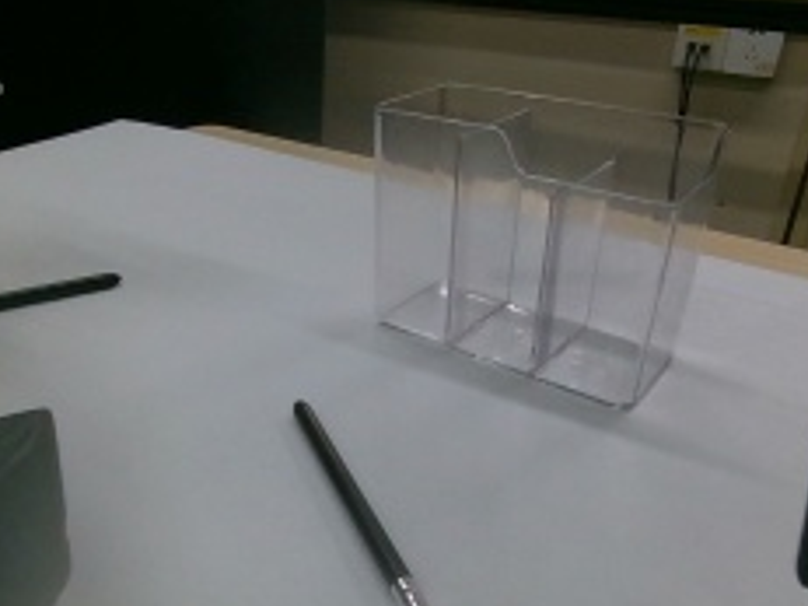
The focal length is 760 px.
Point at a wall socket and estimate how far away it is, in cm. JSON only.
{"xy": [743, 50], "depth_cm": 126.9}
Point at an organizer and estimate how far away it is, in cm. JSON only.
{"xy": [540, 194], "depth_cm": 28.0}
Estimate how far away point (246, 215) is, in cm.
48.5
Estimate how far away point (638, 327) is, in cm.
28.0
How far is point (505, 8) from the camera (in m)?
1.129
